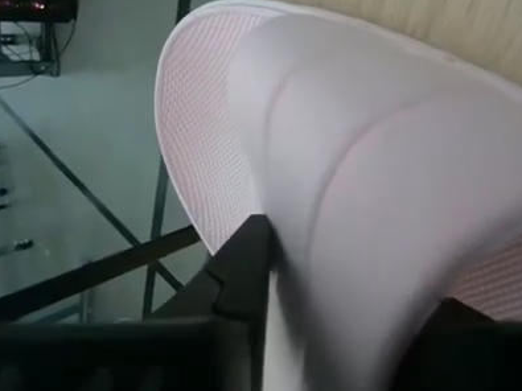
Which ways, and how much each, should the gripper shift so its fingertips land on the pale pink slide @ x=383, y=148?
A) 1 in right, 1 in up, 1 in back
B) 1 in right, 1 in down, 1 in back
A
